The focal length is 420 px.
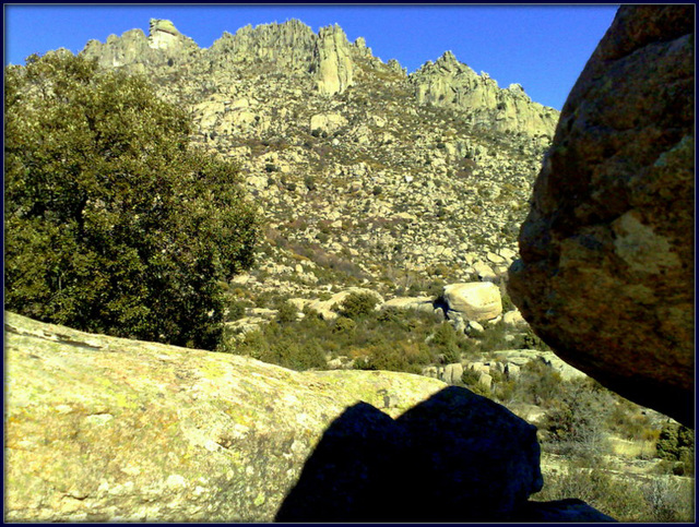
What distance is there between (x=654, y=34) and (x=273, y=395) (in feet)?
19.6

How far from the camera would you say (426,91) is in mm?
75562

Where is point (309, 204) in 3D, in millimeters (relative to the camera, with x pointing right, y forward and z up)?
(-4880, 51656, 7219)

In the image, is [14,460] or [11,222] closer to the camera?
[14,460]

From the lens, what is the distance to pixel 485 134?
2714 inches

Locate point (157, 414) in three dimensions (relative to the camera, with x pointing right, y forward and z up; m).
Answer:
(-2.31, 5.09, -1.82)

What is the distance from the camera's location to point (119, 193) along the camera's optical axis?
33.3ft

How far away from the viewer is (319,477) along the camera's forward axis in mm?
5680

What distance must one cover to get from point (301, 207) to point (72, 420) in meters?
47.4

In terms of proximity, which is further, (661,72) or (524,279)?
(524,279)

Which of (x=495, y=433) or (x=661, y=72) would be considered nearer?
(x=661, y=72)

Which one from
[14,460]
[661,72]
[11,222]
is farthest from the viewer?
[11,222]

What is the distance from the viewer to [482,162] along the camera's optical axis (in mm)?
61844

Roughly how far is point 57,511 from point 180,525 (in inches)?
46.5

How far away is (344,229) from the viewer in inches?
1928

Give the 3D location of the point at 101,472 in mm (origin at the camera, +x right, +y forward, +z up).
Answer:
(-2627, 4461, -2217)

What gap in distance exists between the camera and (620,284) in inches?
143

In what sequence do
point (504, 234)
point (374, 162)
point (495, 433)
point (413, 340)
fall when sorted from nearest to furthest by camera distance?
point (495, 433)
point (413, 340)
point (504, 234)
point (374, 162)

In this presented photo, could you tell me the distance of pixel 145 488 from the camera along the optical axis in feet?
14.9

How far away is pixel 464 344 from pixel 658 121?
2246cm

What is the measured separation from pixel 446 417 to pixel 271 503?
357cm

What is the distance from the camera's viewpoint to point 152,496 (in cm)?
455

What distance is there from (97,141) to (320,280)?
91.1 feet
